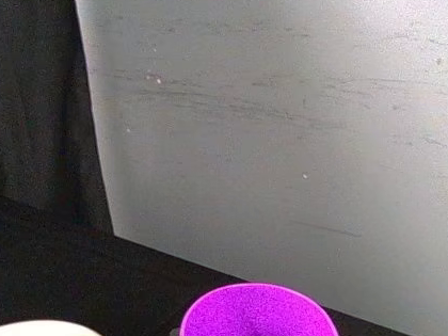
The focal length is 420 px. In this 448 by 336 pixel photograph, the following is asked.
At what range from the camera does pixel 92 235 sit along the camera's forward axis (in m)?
0.598

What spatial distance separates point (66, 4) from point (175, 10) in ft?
0.700

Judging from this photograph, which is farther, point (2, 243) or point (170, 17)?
point (170, 17)

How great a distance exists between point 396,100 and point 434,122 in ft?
0.209

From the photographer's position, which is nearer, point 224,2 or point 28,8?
point 224,2

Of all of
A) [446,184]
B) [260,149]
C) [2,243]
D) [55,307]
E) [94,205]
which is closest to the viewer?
[55,307]

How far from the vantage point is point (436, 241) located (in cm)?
66.6

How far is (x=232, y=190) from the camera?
834mm

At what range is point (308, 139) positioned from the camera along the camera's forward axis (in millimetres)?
730

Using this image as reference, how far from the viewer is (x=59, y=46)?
2.763 ft

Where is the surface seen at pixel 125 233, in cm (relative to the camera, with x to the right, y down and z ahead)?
(-24.5, 16.5, 103.6)

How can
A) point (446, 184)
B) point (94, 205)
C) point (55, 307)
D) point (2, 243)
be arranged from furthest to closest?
point (94, 205) → point (446, 184) → point (2, 243) → point (55, 307)

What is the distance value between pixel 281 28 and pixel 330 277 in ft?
1.495

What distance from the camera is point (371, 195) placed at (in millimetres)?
700

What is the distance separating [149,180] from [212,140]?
0.200 m

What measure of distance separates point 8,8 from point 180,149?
42.0 centimetres

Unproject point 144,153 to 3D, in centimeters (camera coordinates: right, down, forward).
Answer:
(-17.5, -3.2, 92.8)

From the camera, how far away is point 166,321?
424 mm

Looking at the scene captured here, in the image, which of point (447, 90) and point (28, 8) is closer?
point (447, 90)

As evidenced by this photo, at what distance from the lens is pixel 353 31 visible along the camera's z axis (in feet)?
2.136

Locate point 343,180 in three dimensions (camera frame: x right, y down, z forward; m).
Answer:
(0.203, 0.022, 0.717)

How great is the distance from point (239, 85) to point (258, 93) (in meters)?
0.040

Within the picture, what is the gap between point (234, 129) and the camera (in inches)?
31.40
